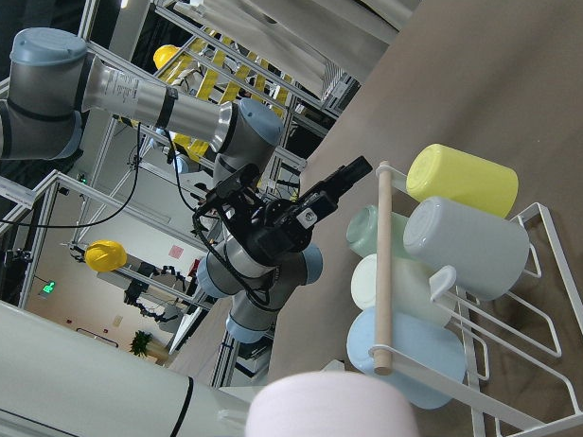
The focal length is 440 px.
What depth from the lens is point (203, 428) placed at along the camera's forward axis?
0.606m

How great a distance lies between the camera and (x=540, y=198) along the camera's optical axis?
496mm

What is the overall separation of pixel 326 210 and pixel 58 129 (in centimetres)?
58.9

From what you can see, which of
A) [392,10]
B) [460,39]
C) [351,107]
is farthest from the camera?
[392,10]

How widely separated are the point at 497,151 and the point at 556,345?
1.020ft

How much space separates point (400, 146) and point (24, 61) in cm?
71.9

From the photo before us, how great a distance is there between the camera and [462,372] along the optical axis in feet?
1.222

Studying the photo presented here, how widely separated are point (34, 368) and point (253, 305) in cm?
31.4

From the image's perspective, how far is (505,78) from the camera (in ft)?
2.249

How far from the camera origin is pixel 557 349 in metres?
0.386

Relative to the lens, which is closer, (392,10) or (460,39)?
(460,39)

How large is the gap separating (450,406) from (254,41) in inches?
90.27

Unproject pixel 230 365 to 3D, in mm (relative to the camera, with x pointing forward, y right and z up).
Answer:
(1644, -229, -552)

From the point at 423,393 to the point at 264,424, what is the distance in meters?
0.260

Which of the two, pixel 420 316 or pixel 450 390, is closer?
pixel 450 390

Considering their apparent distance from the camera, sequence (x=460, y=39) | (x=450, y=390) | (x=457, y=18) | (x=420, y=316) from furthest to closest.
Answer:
(x=457, y=18) → (x=460, y=39) → (x=420, y=316) → (x=450, y=390)

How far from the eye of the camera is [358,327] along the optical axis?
1.279 ft

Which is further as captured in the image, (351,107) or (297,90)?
(297,90)

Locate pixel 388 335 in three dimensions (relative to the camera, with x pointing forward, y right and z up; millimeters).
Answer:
(331, 73, -88)

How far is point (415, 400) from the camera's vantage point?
0.380 metres

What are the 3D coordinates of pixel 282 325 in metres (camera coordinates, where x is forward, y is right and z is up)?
(1.084, -0.022, -0.266)

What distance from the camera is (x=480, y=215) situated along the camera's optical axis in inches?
15.14

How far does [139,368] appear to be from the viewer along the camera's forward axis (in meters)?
0.630
